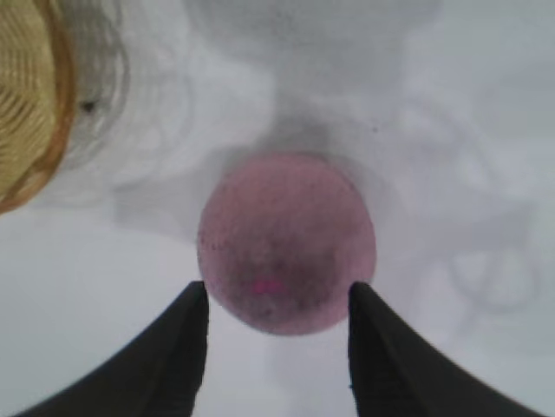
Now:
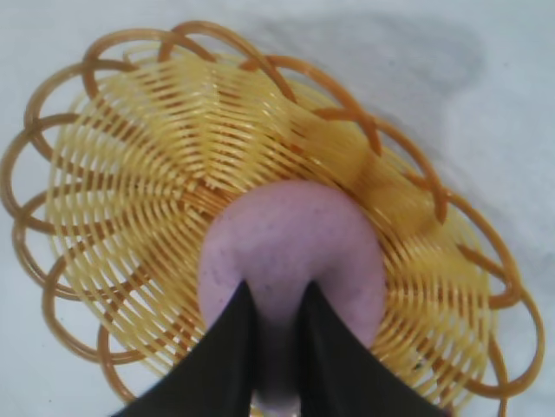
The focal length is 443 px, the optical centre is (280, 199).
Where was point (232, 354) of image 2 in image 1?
on the gripper
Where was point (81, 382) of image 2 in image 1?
out of view
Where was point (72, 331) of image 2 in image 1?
out of view
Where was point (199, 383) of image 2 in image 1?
on the gripper
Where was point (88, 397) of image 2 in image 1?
out of view
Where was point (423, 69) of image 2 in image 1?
out of view
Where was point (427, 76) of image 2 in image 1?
out of view
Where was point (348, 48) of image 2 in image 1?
out of view
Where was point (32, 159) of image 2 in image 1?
out of view
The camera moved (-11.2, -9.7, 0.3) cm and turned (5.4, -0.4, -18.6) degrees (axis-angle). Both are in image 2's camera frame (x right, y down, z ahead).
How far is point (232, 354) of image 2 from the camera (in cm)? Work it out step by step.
Same point in image 1: it moves with the camera, so can't triangulate
Depth ≈ 8.5 cm
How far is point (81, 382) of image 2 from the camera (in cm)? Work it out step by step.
Same point in image 1: out of view, so can't triangulate
Depth ≈ 19.2 cm
